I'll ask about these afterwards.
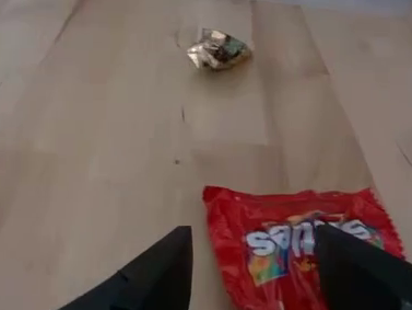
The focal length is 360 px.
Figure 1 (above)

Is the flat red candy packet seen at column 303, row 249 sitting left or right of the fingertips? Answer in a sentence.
The flat red candy packet seen at column 303, row 249 is positioned to the gripper's right.
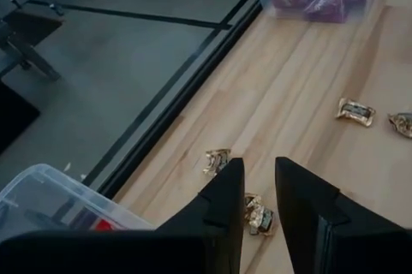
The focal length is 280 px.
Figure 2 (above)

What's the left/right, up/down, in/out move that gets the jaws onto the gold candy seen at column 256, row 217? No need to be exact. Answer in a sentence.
Expressed in the hand's own frame, the displacement to the gold candy seen at column 256, row 217 is 2 centimeters to the right, 17 centimeters down and 18 centimeters forward.
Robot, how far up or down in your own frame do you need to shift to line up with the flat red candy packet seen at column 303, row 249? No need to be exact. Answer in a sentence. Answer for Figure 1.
To bring the jaws onto the flat red candy packet seen at column 303, row 249 vertically in the wrist view, the gripper should travel 1 centimeter down.
